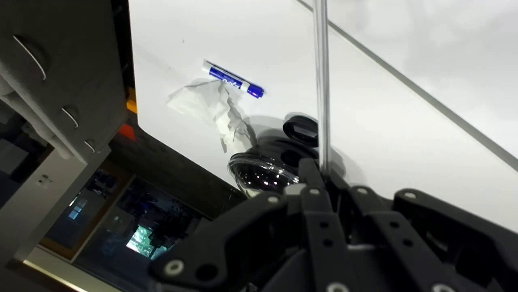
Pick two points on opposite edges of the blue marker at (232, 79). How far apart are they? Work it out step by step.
True size ≈ 12.2 cm
Endpoints: (202, 65), (262, 94)
Size in pixels = sqrt((262 - 202)^2 + (94 - 65)^2) = 67 px
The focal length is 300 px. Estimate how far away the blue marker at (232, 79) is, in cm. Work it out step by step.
Distance = focal length * true size / size in pixels = 300 * 12.2 / 67 = 54.6 cm
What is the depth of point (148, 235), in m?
4.11
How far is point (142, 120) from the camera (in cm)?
96.6
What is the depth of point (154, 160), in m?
3.44
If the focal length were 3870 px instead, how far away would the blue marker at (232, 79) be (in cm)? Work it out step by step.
Distance = focal length * true size / size in pixels = 3870 * 12.2 / 67 = 704.7 cm
